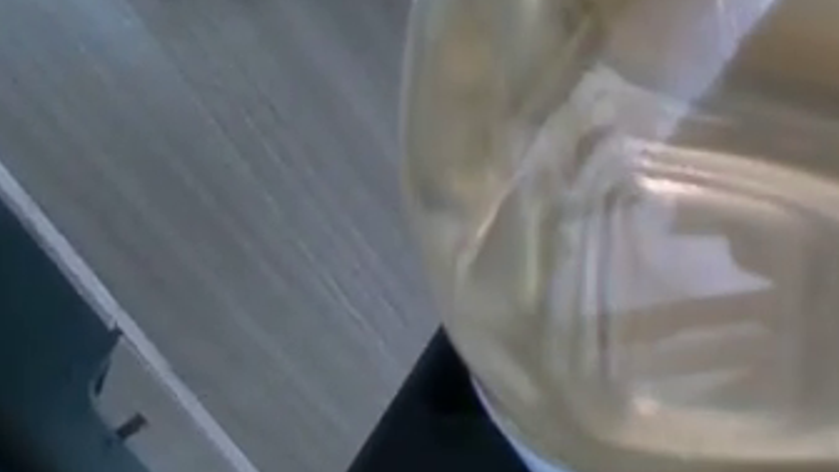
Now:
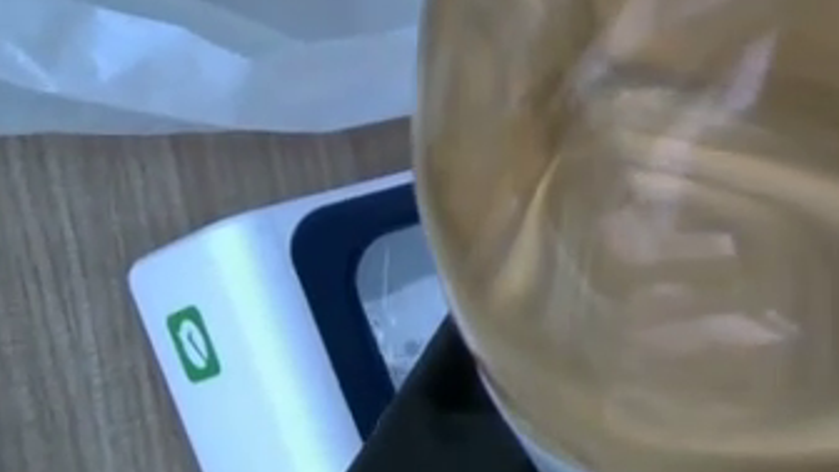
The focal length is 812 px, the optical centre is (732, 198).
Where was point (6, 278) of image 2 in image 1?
out of view
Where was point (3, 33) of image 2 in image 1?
out of view
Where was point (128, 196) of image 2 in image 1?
out of view
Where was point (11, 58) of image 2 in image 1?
out of view
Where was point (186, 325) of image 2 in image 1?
out of view
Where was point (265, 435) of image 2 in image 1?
out of view
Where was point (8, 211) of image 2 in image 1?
out of view
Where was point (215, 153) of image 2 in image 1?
out of view
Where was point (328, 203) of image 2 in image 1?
out of view
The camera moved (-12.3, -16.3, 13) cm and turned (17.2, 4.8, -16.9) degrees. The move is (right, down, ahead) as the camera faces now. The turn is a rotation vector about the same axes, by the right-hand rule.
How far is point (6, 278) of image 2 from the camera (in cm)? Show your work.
Same point in image 1: out of view, so can't triangulate
Depth ~ 19.3 cm
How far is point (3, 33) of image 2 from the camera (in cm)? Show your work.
Same point in image 1: out of view, so can't triangulate
Depth ~ 14.7 cm
